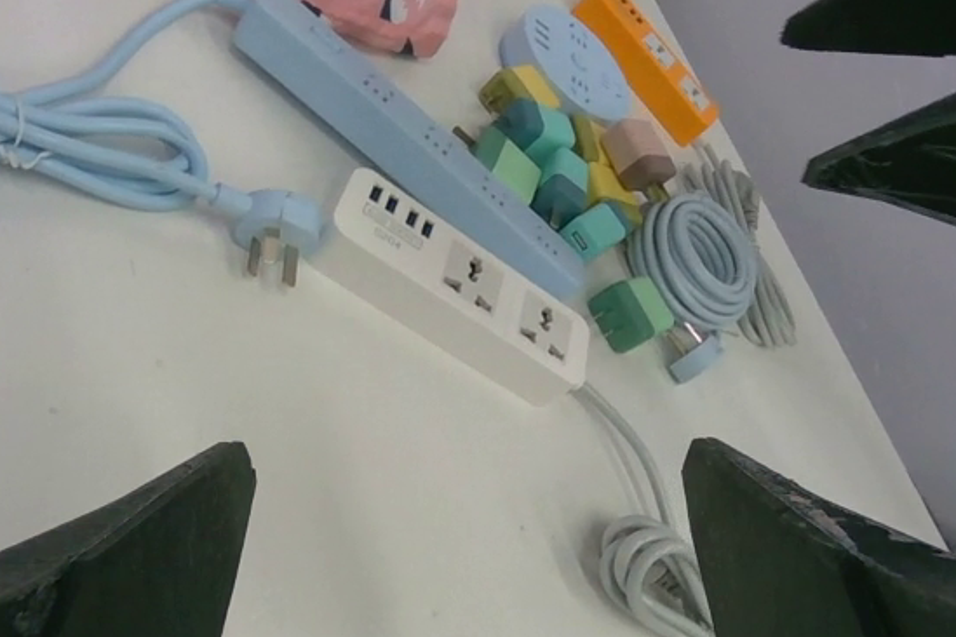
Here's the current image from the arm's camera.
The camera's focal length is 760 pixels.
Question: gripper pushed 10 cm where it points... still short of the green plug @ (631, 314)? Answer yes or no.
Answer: Yes

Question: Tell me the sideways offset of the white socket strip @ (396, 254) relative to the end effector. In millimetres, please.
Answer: Left 35 mm

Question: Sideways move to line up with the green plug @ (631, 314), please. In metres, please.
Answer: Right 0.100 m

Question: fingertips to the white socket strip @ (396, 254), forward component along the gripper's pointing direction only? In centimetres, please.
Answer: 18.7 cm

